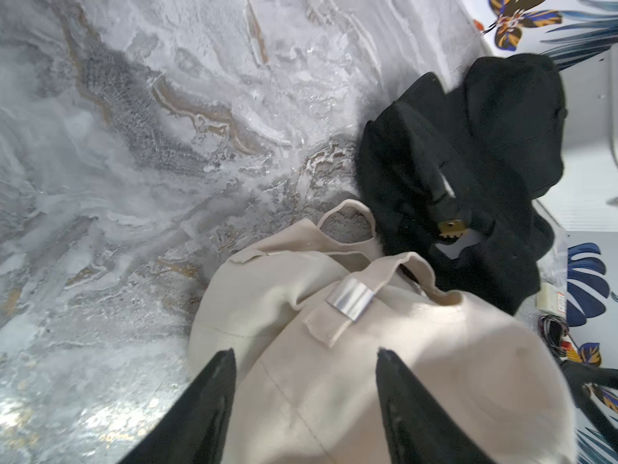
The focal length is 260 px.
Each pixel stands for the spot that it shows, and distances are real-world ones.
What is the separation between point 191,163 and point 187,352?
0.381ft

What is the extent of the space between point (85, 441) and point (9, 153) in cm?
14.6

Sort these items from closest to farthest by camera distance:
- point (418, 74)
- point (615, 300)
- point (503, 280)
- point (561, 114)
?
1. point (503, 280)
2. point (418, 74)
3. point (561, 114)
4. point (615, 300)

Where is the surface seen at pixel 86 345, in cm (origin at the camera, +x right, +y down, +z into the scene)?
(-12.1, 5.8, 14.3)

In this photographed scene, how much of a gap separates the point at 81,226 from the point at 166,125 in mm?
74

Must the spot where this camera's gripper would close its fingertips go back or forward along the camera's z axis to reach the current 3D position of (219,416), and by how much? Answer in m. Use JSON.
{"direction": "back", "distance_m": 0.017}

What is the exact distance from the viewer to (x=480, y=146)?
13.69 inches

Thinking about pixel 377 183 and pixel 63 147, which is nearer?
pixel 63 147

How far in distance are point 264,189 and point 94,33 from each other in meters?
0.132

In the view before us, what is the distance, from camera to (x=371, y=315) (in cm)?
14.3

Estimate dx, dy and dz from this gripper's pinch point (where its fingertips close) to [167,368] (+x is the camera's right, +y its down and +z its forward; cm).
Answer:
(-8.7, 3.2, 6.6)

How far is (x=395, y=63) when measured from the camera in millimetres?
297

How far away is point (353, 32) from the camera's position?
0.262 metres

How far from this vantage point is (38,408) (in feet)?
0.438

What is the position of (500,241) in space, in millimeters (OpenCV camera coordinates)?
(156, 7, 213)

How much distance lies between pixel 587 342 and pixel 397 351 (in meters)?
0.779

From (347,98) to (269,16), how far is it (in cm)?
9.5

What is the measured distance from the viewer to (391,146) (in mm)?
229

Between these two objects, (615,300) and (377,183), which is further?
(615,300)

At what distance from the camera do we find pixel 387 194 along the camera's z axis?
0.243 meters

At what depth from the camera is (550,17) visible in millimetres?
418

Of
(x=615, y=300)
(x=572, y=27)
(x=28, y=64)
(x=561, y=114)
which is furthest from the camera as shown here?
(x=615, y=300)

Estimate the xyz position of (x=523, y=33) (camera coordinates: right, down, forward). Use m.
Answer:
(0.383, -0.333, 0.449)

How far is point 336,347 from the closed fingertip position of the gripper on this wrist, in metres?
0.039

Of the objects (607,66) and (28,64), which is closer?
(28,64)

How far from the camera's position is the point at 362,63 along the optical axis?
26.7 centimetres

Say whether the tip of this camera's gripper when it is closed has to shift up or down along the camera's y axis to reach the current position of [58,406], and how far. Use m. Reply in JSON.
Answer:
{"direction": "down", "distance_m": 0.038}
